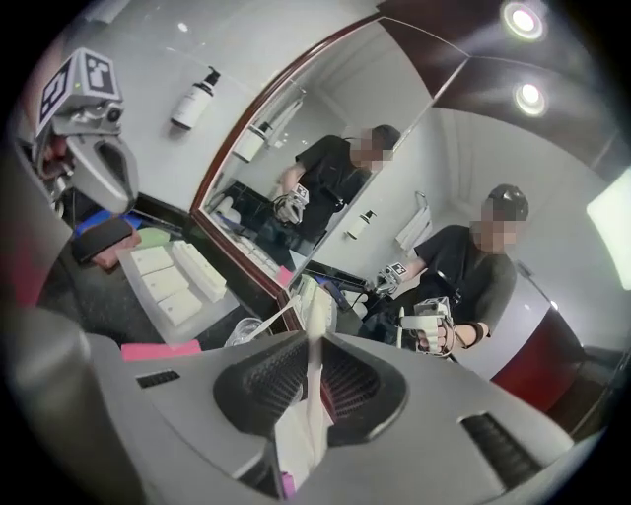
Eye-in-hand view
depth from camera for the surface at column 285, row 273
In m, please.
0.661m
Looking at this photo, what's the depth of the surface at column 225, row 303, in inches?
12.4in
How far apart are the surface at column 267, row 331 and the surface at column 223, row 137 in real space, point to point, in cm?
50.6cm
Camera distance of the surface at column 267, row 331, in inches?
10.8in
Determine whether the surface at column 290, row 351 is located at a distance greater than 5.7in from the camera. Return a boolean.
false
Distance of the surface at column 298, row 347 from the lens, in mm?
90mm
